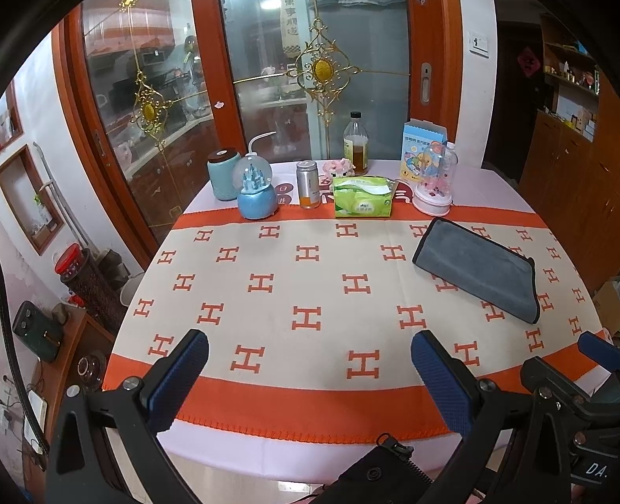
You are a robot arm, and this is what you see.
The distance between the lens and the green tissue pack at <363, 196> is 52.9 centimetres.
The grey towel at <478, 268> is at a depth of 41.0 centimetres.
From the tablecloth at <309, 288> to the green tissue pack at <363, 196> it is 24.6 centimetres.
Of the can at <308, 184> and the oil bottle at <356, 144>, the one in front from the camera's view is the can.
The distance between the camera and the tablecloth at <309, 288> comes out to 43.0 centimetres.
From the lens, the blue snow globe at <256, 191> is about 55.2 centimetres away.
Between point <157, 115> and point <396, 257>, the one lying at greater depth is point <157, 115>.
